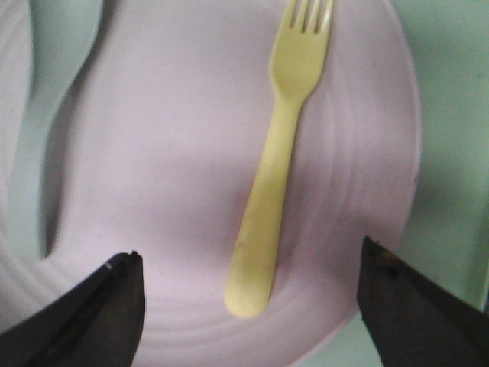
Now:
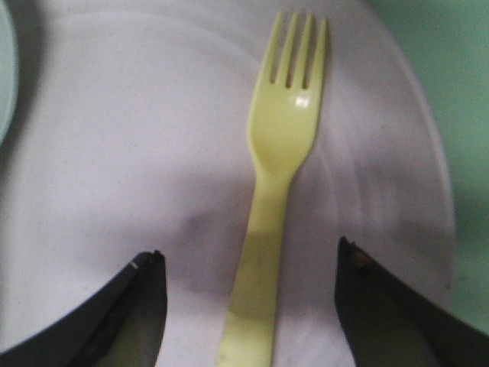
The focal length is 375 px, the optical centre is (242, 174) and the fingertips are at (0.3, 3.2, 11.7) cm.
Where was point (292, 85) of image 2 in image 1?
[306, 30]
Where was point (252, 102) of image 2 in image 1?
[275, 42]
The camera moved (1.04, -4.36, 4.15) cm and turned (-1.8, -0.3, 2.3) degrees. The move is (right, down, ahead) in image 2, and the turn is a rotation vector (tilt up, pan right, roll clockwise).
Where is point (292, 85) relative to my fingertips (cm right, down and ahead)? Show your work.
Same point in image 1: (306, 30)
Lens distortion: small
Corrected for the turn = (306, 30) rotated by (1.8, 0.3, -2.3) degrees = (303, 14)
Parallax in y = 14 - 85 = -71 px
Pixels from centre = 14 - 174 = -160 px
Depth = (focal length * move down - pixels from centre * move ahead) / parallax = (375 * (-4.36) - (-160) * 4.15) / (-71) = (-1635 - (-664)) / (-71) = -971 / (-71) = 13.7 cm
Right of the camera = (x - centre x) * depth / focal length = (292 - 242) * 13.7 / 375 = 1.8 cm
Down from the camera = (y - centre y) * depth / focal length = (85 - 174) * 13.7 / 375 = -3.3 cm
From the fingertips = (right, down, depth) - fingertips = (1.8, -3.3, 13.7) - (0.3, 3.2, 11.7) = (1.5, -6.5, 2.0) cm
Between the fingers? no
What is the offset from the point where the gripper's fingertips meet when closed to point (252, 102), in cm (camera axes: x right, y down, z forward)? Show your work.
Same point in image 1: (275, 42)
Lens distortion: small
Corrected for the turn = (275, 42) rotated by (1.8, 0.3, -2.3) degrees = (272, 27)
Parallax in y = 27 - 102 = -75 px
Pixels from centre = 27 - 174 = -147 px
Depth = (focal length * move down - pixels from centre * move ahead) / parallax = (375 * (-4.36) - (-147) * 4.15) / (-75) = (-1635 - (-610.05)) / (-75) = -1024.95 / (-75) = 13.7 cm
Right of the camera = (x - centre x) * depth / focal length = (252 - 242) * 13.7 / 375 = 0.4 cm
Down from the camera = (y - centre y) * depth / focal length = (102 - 174) * 13.7 / 375 = -2.6 cm
From the fingertips = (right, down, depth) - fingertips = (0.4, -2.6, 13.7) - (0.3, 3.2, 11.7) = (0.1, -5.8, 2.0) cm
Between the fingers? no
